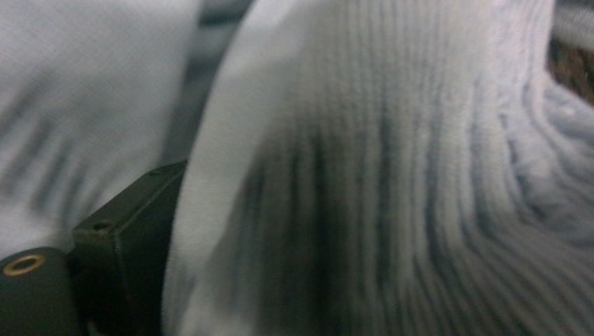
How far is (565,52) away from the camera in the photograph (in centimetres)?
15.8
